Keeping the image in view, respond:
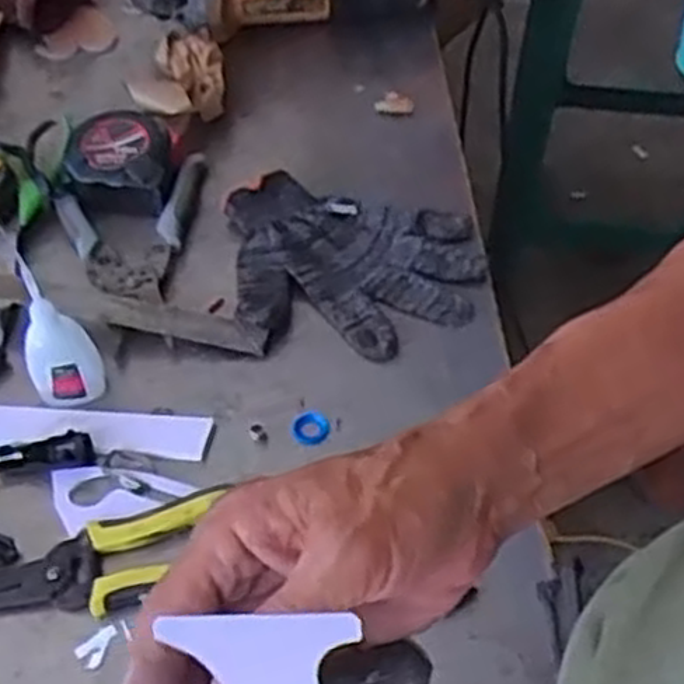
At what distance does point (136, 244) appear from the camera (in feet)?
2.436

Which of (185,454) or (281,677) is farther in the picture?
(185,454)

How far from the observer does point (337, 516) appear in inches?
12.23

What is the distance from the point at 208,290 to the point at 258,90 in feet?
0.761

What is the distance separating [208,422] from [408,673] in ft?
1.054

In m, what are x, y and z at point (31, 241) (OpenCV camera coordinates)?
(-0.234, -0.075, 0.764)

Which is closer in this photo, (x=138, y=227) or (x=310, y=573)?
(x=310, y=573)

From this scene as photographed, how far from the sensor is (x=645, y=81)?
2.033 metres

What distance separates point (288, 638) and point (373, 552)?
0.168ft

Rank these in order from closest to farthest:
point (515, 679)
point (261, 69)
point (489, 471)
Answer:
point (489, 471) → point (515, 679) → point (261, 69)

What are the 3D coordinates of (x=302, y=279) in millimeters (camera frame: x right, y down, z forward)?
(-28, -42, 705)

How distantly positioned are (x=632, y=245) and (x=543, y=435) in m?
1.293

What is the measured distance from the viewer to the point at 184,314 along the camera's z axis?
2.262 feet

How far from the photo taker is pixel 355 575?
0.302 m

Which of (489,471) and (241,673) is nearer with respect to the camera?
(241,673)

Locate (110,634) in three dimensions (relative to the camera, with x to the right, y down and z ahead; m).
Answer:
(-0.128, 0.161, 0.543)

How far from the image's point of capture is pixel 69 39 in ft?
3.073

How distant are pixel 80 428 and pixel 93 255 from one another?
158 mm

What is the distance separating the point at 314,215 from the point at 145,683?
1.597 feet

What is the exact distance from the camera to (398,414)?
0.641 meters

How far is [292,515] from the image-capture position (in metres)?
0.321

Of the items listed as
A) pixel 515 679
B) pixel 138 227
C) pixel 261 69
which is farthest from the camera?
pixel 261 69

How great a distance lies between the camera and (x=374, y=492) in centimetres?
31.7
